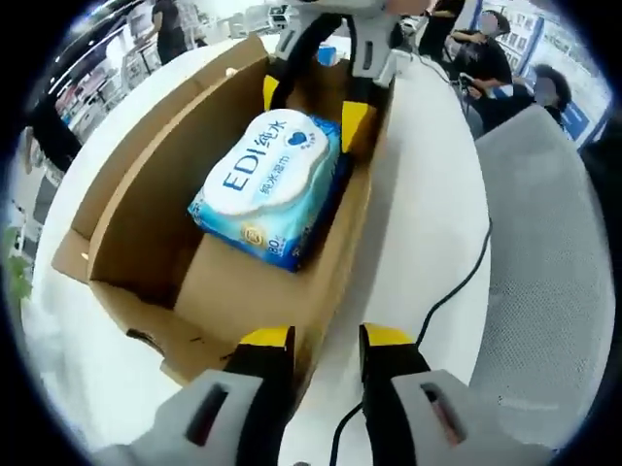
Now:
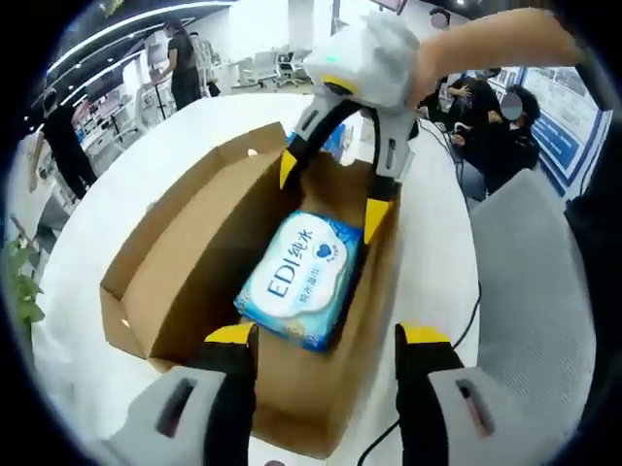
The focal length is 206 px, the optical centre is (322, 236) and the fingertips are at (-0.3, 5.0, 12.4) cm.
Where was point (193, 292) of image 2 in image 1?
[147, 205]
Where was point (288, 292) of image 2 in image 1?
[248, 183]
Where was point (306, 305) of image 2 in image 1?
[269, 197]
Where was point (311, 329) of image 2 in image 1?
[275, 231]
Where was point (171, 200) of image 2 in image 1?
[144, 129]
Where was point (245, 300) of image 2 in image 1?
[200, 203]
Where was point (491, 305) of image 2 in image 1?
[502, 242]
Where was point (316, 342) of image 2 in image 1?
[282, 250]
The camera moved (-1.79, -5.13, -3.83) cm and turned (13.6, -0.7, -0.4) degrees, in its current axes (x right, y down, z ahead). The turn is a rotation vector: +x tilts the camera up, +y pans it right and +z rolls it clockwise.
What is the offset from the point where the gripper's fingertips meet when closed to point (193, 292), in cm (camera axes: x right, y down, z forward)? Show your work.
Match in image 1: (147, 205)
Lens distortion: too large to triangulate
Depth by eye ≈ 14.6 cm
Right of the camera ≈ -11.0 cm
Down from the camera ≈ 4.8 cm
From the fingertips = (right, down, depth) - fingertips = (-11.0, 4.8, 14.6) - (-0.3, 5.0, 12.4) = (-10.7, -0.2, 2.2) cm
Between the fingers? no
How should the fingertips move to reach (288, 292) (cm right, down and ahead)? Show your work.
Match in image 1: (248, 183)
Lens distortion: too large to triangulate
Depth by eye ≈ 16.9 cm
Right of the camera ≈ -2.9 cm
Down from the camera ≈ 4.8 cm
From the fingertips = (right, down, depth) - fingertips = (-2.9, 4.8, 16.9) - (-0.3, 5.0, 12.4) = (-2.6, -0.2, 4.5) cm
Between the fingers? no
